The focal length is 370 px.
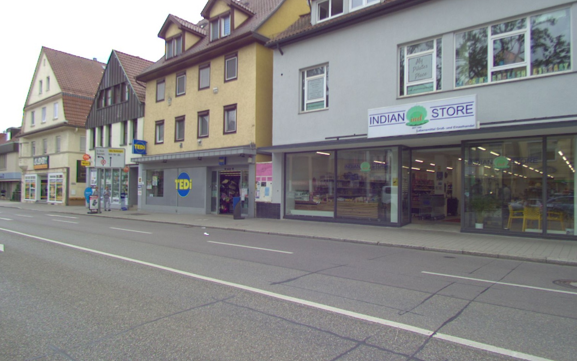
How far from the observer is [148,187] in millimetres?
24166

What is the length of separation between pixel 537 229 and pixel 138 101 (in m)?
23.3

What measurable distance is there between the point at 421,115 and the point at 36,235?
12.6 m

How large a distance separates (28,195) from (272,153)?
34.1 m

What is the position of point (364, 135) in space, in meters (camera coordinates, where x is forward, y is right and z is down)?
(13.68, 2.75, -1.60)

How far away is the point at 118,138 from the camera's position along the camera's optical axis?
1056 inches

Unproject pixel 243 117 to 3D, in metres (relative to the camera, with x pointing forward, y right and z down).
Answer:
(18.84, -2.27, -3.07)

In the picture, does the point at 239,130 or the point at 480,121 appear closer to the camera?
the point at 480,121

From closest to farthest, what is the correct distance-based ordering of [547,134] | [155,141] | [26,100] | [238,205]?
[547,134] < [238,205] < [155,141] < [26,100]

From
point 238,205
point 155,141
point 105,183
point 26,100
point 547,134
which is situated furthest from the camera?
point 26,100

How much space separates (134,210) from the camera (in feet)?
82.5

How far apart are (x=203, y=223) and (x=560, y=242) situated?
495 inches

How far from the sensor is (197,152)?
2112 cm

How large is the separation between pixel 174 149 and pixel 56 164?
61.8 feet

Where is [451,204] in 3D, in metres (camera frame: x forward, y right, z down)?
(20.49, 8.74, 1.24)

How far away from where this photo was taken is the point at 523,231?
37.8 ft

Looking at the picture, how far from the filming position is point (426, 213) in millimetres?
16729

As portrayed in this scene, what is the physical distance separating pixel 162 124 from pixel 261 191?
9.67 meters

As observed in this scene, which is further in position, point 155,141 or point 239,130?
point 155,141

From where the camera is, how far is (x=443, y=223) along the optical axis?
1475 centimetres

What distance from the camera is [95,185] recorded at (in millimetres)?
29285

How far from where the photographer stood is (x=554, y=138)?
1252 cm

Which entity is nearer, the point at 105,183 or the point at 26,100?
the point at 105,183
